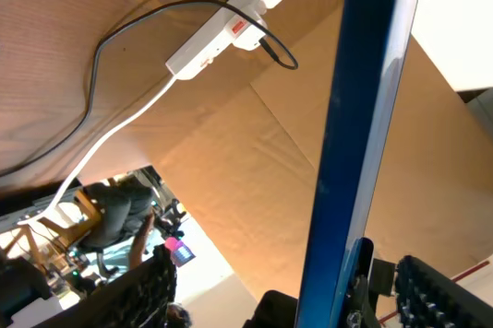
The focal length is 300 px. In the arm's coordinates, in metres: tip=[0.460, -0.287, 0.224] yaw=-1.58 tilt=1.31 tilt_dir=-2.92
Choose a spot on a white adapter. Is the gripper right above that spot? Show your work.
White adapter: at (226, 29)
Where the gripper would land: above the image
Error right in the image ≈ 0.055 m
Error up in the image ≈ -0.320 m
Image right, in the arm's axes = (cos(yaw), sin(yaw)) = (cos(-1.58), sin(-1.58)) = (-0.009, -1.000)
Image up, in the arm's axes = (-sin(yaw), cos(yaw)) = (1.000, -0.009)
Move = error right · image right + error up · image up = 0.055 · (-0.009, -1.000) + (-0.320) · (1.000, -0.009) = (-0.320, -0.052) m
Goal = tip + move = (0.460, -0.287) + (-0.320, -0.052) = (0.140, -0.339) m
Length of the move = √((-0.320)² + (-0.052)²) = 0.324 m
Lined up (within 0.02 m)? 0.324 ≥ 0.02, so no
